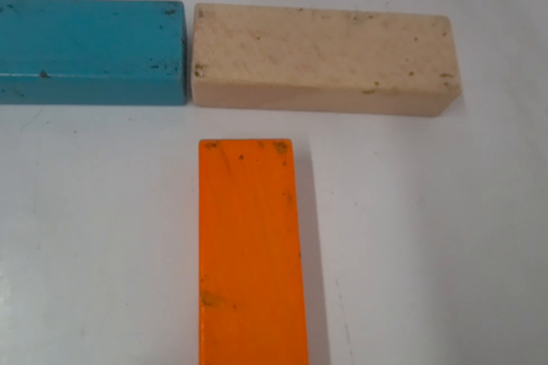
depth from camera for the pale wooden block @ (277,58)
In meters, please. 0.121 m
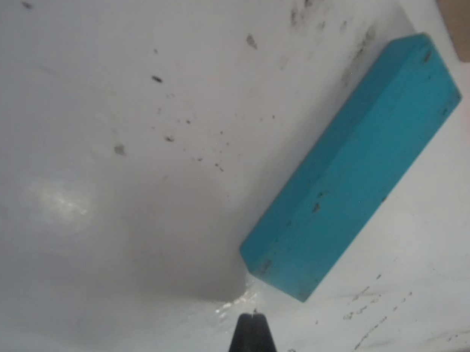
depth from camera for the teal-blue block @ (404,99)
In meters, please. 0.080 m
